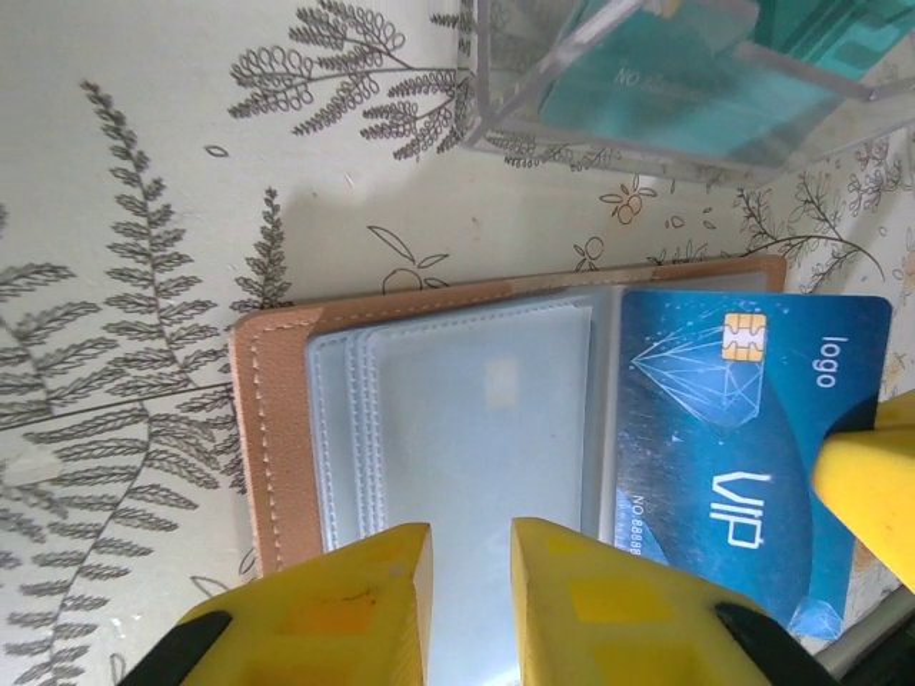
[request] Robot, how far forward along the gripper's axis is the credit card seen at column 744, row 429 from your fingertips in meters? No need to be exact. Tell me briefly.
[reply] Approximately 0.04 metres.
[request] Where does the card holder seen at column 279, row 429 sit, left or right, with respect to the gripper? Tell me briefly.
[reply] That's left.
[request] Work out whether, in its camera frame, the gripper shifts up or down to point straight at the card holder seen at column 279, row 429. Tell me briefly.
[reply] Nudge it up.
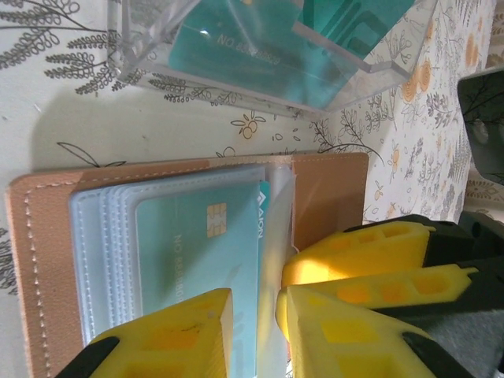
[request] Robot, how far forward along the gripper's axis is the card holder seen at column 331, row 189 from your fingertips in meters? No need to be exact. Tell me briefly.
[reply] Approximately 0.07 metres.
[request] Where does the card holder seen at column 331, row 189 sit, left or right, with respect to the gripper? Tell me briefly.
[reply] That's right.
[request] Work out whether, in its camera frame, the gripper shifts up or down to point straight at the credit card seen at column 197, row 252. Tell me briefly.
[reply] Nudge it up.
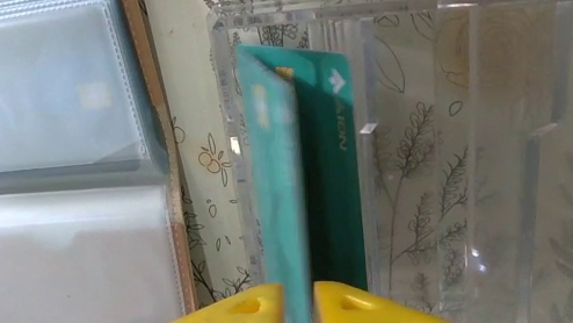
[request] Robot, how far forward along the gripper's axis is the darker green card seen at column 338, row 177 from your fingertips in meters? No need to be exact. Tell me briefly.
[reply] Approximately 0.02 metres.
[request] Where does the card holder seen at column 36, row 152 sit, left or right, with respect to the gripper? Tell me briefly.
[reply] That's left.
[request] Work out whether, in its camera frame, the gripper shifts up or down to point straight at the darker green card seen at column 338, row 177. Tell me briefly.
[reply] Nudge it up.
